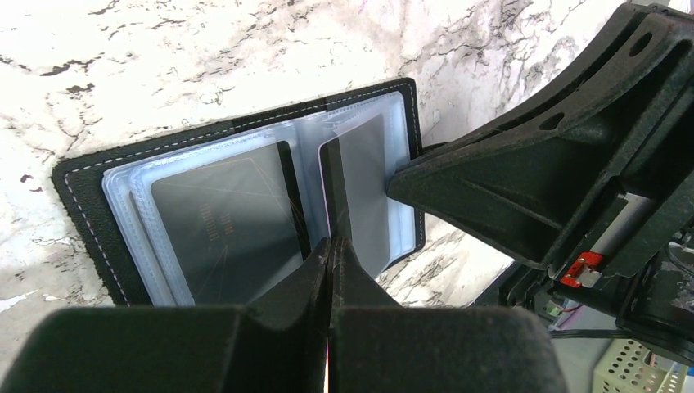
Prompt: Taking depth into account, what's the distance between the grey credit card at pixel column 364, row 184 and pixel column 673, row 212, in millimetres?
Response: Approx. 116 mm

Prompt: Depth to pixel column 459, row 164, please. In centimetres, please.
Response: Approx. 15.5 cm

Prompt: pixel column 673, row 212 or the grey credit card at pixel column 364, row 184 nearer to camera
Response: Pixel column 673, row 212

